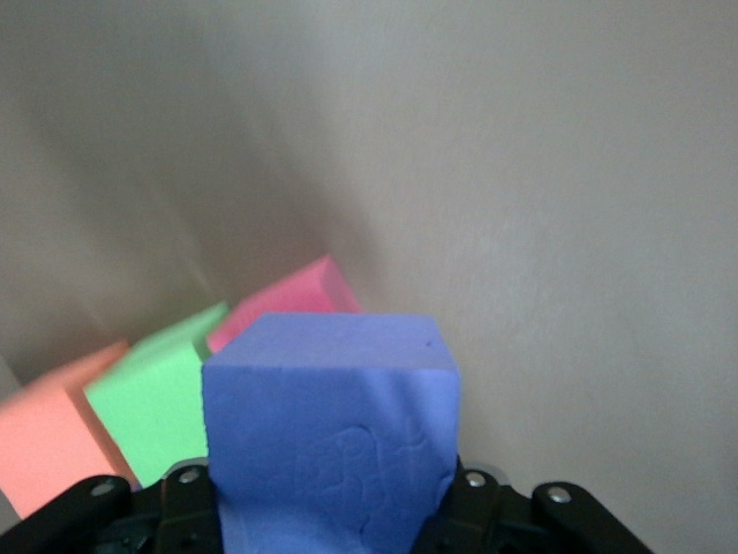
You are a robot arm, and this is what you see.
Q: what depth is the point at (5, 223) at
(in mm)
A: 250 millimeters
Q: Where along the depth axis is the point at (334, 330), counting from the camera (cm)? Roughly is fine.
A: 13 centimeters
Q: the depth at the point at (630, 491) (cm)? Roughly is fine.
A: 28 centimeters
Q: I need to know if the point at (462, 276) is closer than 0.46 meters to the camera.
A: Yes
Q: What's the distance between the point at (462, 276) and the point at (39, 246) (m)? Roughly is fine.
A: 0.24 meters
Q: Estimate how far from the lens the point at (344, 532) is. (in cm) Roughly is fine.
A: 10 centimeters
